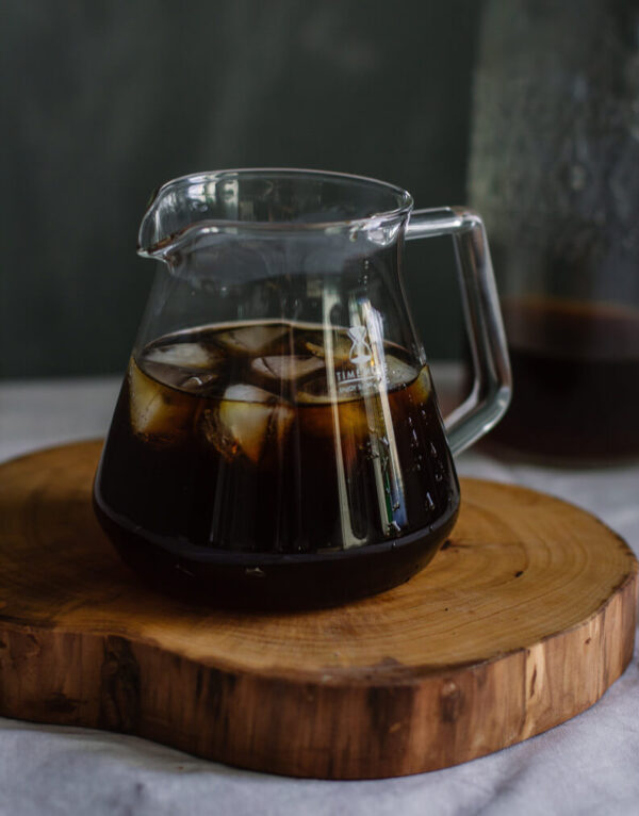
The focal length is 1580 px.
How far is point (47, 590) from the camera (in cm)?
48.1
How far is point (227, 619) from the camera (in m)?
0.466
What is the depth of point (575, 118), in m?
0.691
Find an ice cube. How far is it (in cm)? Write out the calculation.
Pixel: (247, 422)
Opposite edges: (203, 429), (294, 413)
Size in the image = √((294 − 203)² + (429 − 413)²) = 92 px
Physical size ≈ 2.6 cm
Distance = focal length × physical size ÷ size in the image = 1580 × 2.6 ÷ 92 = 44.7 cm
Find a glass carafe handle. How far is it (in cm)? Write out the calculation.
Pixel: (476, 322)
Opposite edges: (455, 207), (487, 430)
Size in the image = √((487 − 455)² + (430 − 207)²) = 225 px
Physical size ≈ 7.7 cm
Distance = focal length × physical size ÷ size in the image = 1580 × 7.7 ÷ 225 = 54.1 cm
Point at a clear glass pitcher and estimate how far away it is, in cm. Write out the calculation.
Pixel: (292, 393)
Opposite edges: (247, 604), (333, 173)
Size in the image = √((333 − 247)² + (604 − 173)²) = 439 px
Physical size ≈ 12.9 cm
Distance = focal length × physical size ÷ size in the image = 1580 × 12.9 ÷ 439 = 46.4 cm
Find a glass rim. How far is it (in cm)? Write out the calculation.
Pixel: (300, 174)
Opposite edges: (153, 193), (413, 204)
Size in the image = √((413 − 153)² + (204 − 193)²) = 260 px
Physical size ≈ 8.0 cm
Distance = focal length × physical size ÷ size in the image = 1580 × 8.0 ÷ 260 = 48.6 cm
